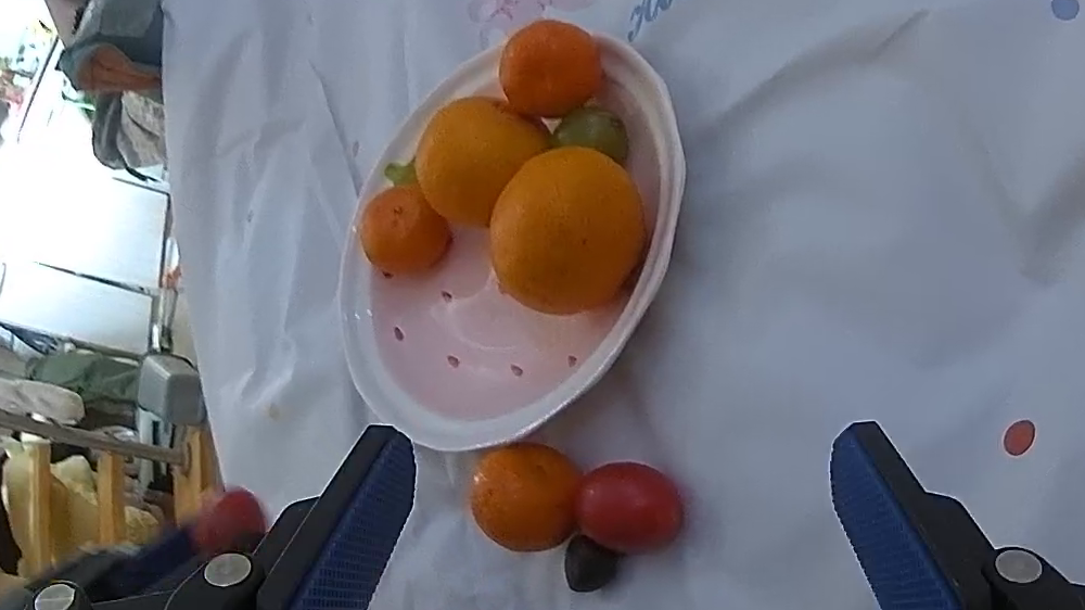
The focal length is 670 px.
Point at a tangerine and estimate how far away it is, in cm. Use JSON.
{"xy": [525, 484], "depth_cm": 22.7}
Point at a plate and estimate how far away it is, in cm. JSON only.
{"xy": [446, 357], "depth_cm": 30.4}
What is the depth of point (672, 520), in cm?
20.9
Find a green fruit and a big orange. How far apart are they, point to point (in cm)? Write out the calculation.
Green fruit: at (591, 126), depth ~ 26.9 cm
Big orange: at (567, 239), depth ~ 22.9 cm
Difference across the image ~ 4.8 cm
Depth difference = 26.9 - 22.9 = 4.0 cm
Distance = sqrt(difference across the image**2 + depth difference**2) = sqrt(4.8**2 + 4.0**2) = 6.2 cm
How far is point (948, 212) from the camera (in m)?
0.185
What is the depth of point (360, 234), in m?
0.337
